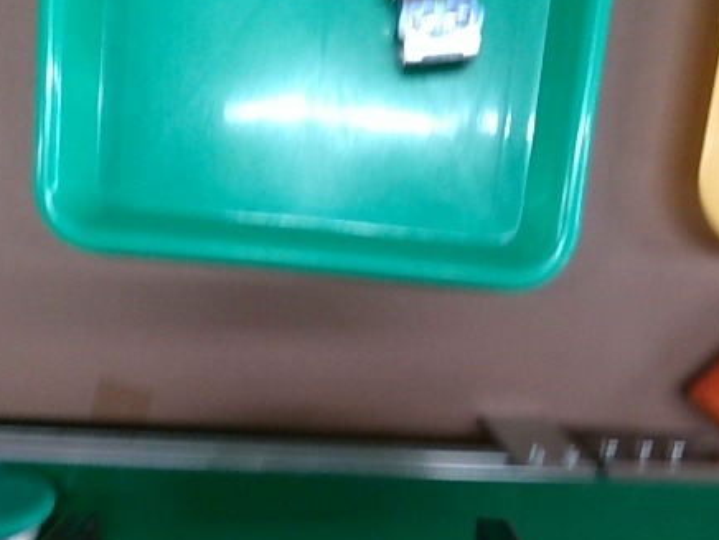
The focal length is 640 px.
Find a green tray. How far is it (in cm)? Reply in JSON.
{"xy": [234, 118], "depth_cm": 31.0}
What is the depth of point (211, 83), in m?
0.307
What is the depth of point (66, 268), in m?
0.322
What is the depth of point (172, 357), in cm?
32.9
